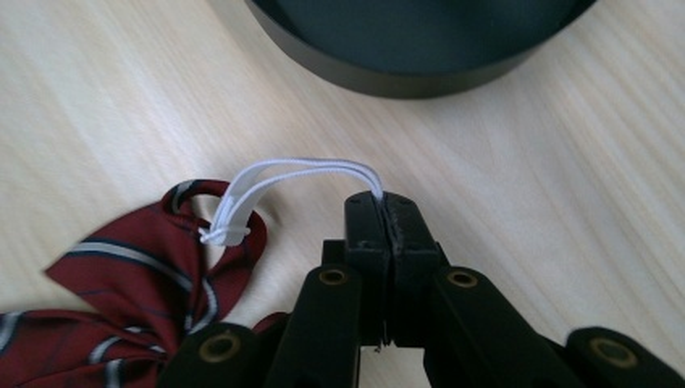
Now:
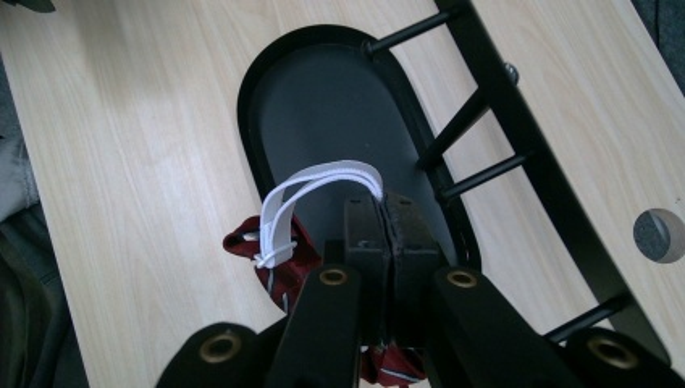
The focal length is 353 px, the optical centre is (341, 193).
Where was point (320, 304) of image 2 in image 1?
on the gripper
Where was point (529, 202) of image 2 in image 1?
out of view
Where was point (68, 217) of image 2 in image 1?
out of view
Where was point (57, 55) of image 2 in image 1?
out of view
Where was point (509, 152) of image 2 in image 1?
out of view
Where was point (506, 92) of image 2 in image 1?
out of view
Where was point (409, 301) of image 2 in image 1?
on the gripper
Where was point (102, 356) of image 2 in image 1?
out of view
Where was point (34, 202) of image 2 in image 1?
out of view
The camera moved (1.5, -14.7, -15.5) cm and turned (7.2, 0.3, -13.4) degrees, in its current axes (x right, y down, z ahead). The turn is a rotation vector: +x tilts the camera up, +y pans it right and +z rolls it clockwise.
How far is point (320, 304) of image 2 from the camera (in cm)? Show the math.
Match in image 1: it moves with the camera, so can't triangulate
Estimated depth ≈ 6.3 cm
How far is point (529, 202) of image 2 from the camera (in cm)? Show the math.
Match in image 1: out of view, so can't triangulate
Estimated depth ≈ 32.0 cm
